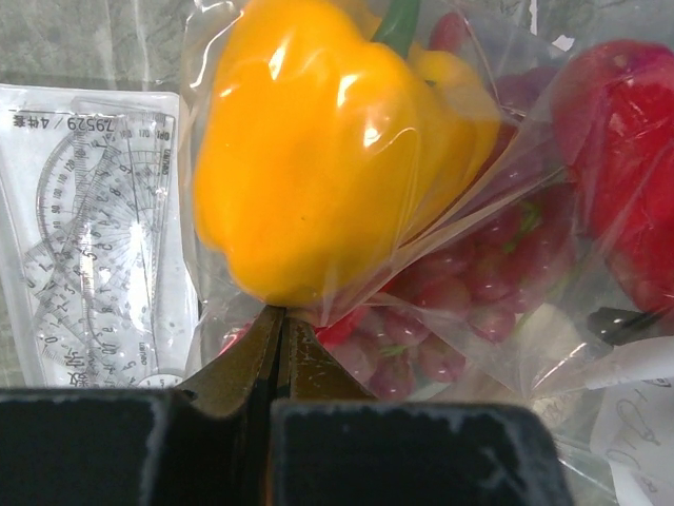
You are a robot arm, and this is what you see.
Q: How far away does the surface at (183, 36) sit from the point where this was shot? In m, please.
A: About 0.152 meters from the camera.
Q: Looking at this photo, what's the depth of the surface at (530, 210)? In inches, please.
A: Estimated at 5.5 inches.
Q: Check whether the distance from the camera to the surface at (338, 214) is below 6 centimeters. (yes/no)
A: no
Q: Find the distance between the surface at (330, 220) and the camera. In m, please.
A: Maybe 0.106 meters.
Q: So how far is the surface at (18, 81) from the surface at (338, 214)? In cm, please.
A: About 13.3 centimeters apart.
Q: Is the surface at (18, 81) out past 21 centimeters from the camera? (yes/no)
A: no
